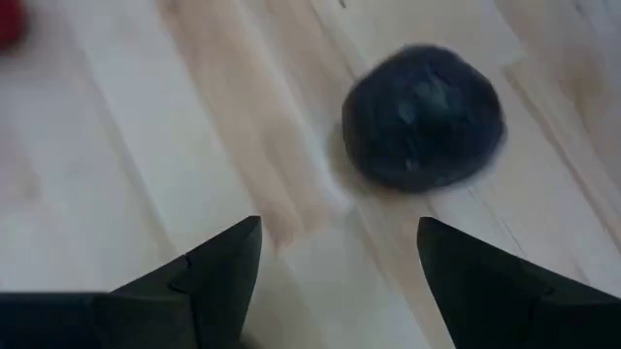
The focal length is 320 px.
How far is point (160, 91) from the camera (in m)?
0.158
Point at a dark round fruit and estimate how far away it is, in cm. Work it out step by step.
Pixel: (423, 114)
Edges: (356, 166), (486, 79)
Size in the image = sqrt((486 - 356)^2 + (166 - 79)^2) = 156 px
True size ≈ 5.8 cm
Depth = focal length * true size / size in the image = 320 * 5.8 / 156 = 11.9 cm
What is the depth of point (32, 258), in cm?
14.1
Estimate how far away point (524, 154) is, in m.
0.165
